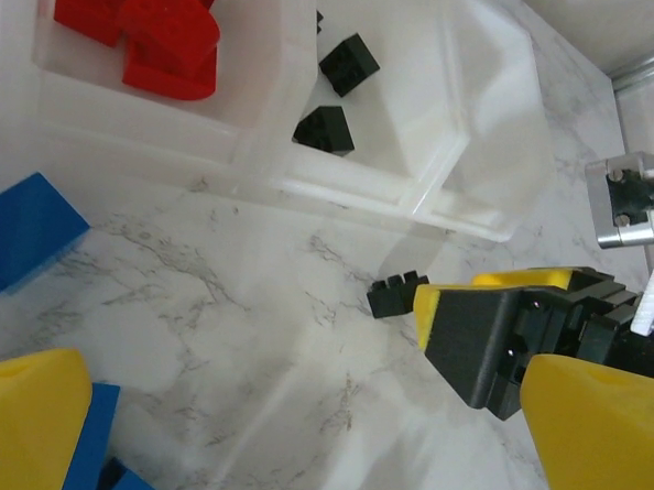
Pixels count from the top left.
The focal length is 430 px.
fingers to the blue lego seen at (15, 232) how far
I need it in cm.
Answer:
14.1 centimeters
Would the gripper still be short of the black lego seen at (395, 296) after advancing 9.1 centimeters in the direction it points? (Y/N)
Answer:
Y
Does the end effector have to travel left to line up with the black lego seen at (395, 296)? (Y/N)
Answer:
N
